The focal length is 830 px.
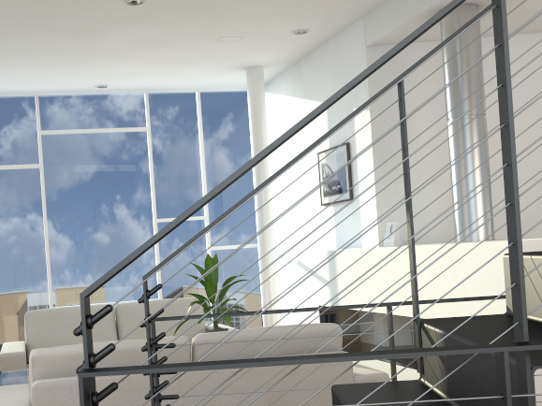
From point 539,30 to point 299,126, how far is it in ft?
15.6

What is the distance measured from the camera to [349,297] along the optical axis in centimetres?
541

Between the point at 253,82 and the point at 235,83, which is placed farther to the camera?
the point at 235,83

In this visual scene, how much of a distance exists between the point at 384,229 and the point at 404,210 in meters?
0.19

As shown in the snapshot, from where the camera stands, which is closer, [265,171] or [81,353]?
[81,353]

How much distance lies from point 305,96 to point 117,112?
1.89m

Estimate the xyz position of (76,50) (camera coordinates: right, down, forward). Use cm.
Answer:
(-140, -110, 595)

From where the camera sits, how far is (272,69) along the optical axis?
7.19 metres

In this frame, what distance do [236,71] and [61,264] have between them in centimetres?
233

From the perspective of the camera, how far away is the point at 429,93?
5749 mm

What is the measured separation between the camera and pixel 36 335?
5566 millimetres

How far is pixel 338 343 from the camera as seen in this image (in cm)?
344

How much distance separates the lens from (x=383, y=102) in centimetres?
574

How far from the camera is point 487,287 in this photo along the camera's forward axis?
391 centimetres

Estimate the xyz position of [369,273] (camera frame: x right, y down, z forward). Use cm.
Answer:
(60, 43, 511)

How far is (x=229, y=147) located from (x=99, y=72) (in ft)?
5.57

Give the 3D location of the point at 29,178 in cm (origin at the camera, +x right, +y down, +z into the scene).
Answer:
(-218, -23, 738)

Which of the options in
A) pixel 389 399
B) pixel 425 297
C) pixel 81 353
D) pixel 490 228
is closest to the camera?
pixel 389 399

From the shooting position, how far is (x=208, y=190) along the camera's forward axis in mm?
7886

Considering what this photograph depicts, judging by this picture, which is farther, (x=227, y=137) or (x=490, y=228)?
(x=227, y=137)

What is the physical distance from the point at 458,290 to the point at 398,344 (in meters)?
0.80

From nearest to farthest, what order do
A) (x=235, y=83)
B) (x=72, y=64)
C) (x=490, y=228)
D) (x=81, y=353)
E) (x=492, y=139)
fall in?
1. (x=81, y=353)
2. (x=490, y=228)
3. (x=492, y=139)
4. (x=72, y=64)
5. (x=235, y=83)

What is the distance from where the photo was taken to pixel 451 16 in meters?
4.93
